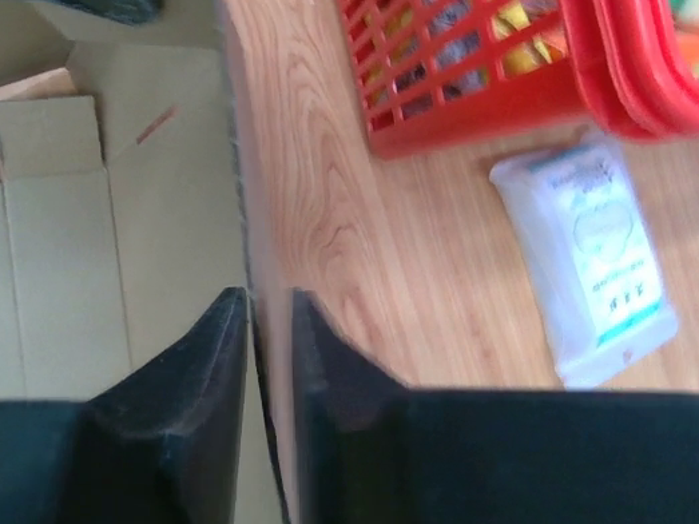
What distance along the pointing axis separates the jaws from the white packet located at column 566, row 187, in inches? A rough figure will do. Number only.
7

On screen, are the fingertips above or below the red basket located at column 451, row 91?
below

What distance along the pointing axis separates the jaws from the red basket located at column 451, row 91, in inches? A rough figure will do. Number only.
5

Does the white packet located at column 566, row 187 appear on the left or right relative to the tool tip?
right

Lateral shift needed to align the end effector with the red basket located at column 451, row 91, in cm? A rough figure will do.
right 9

